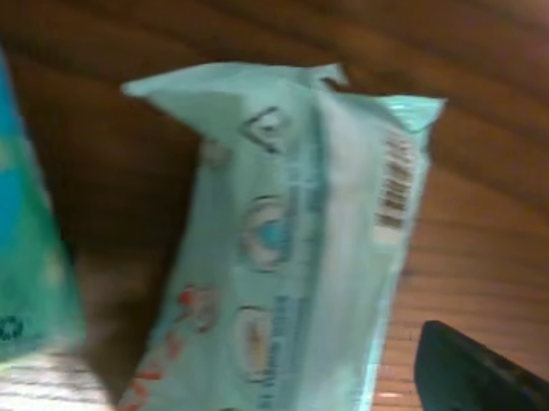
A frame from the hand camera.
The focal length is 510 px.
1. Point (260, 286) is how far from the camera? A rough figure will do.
That's 87 millimetres.
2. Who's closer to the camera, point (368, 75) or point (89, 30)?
point (89, 30)
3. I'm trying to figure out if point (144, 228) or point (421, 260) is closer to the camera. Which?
Closer: point (144, 228)
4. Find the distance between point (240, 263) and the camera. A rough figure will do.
87 millimetres.
